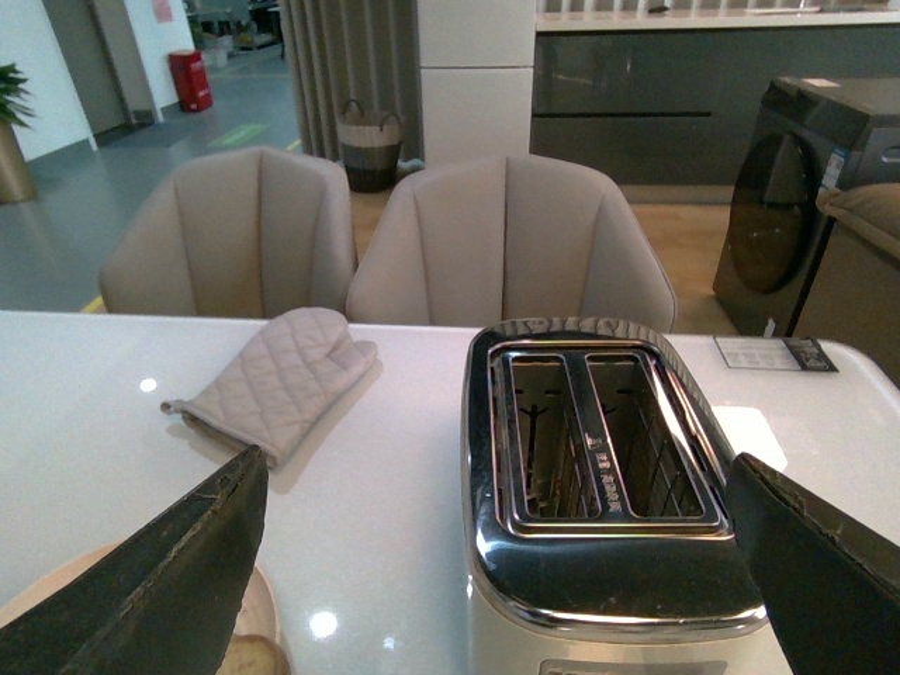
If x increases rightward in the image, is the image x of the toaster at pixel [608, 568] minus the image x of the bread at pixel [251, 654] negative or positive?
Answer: positive
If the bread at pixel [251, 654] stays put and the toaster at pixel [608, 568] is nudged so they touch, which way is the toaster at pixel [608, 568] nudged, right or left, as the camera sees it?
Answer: left
